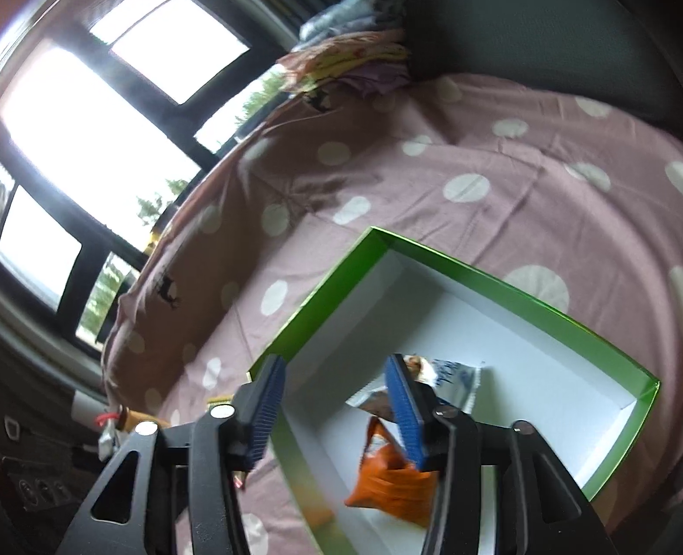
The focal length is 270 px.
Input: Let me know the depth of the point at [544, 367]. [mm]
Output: 148
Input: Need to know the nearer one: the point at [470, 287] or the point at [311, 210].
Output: point at [470, 287]
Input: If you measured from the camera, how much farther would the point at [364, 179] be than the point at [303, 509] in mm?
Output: 342
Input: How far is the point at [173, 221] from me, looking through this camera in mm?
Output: 582
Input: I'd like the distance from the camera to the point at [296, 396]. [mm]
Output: 282
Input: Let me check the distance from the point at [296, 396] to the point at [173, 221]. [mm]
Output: 558
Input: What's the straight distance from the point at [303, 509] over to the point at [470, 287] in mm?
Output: 200
